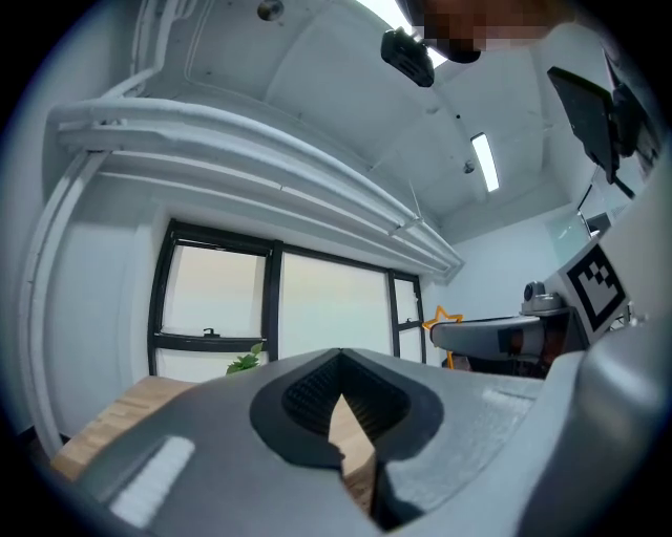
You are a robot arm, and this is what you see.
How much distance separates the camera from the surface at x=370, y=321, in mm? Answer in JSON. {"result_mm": 1814}
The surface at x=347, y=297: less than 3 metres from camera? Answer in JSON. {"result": true}
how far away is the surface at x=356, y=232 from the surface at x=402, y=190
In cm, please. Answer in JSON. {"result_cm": 157.8}
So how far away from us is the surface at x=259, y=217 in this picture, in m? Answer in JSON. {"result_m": 1.037}
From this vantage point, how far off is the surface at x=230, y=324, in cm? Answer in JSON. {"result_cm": 100.7}
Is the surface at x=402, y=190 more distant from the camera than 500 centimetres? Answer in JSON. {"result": false}
